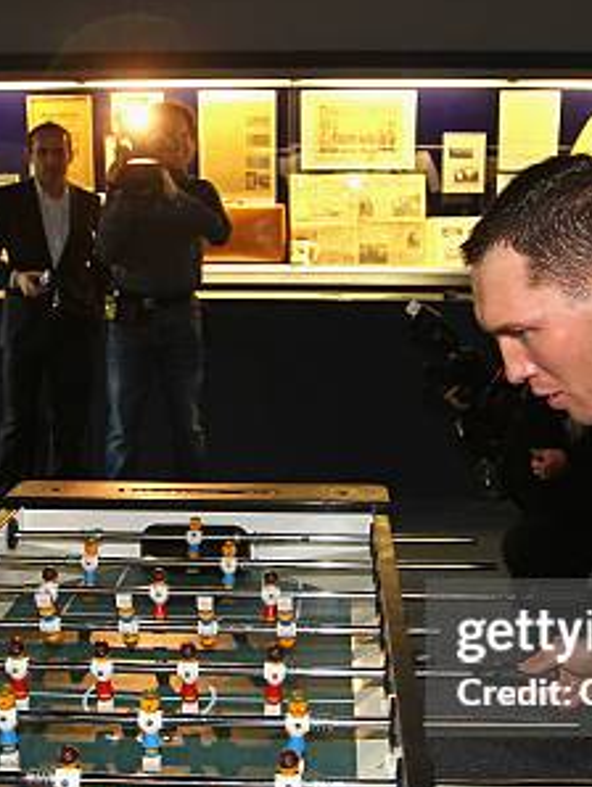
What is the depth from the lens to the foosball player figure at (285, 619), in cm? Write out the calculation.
Edges: (286, 594), (286, 650)
Real span across the line of sight ~ 9.4 cm
Span in pixels = 650 - 594 = 56 px
Focal length ~ 1220 px
Distance from the camera = focal length * real span / span in pixels = 1220 * 9.4 / 56 = 204.8 cm
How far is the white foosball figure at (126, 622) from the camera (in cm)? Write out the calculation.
Edges: (125, 591), (129, 647)
Real span across the line of sight ~ 9.6 cm
Span in pixels = sqrt((129 - 125)**2 + (647 - 591)**2) = 56 px
Distance from the camera = focal length * real span / span in pixels = 1220 * 9.6 / 56 = 209.1 cm
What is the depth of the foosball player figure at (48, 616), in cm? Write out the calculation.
Edges: (48, 595), (52, 643)
Real span across the line of sight ~ 8.0 cm
Span in pixels = sqrt((52 - 48)**2 + (643 - 595)**2) = 48 px
Distance from the camera = focal length * real span / span in pixels = 1220 * 8.0 / 48 = 203.3 cm
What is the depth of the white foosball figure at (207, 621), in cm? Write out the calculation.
Edges: (207, 594), (208, 649)
Real span across the line of sight ~ 9.1 cm
Span in pixels = sqrt((208 - 207)**2 + (649 - 594)**2) = 55 px
Distance from the camera = focal length * real span / span in pixels = 1220 * 9.1 / 55 = 201.9 cm
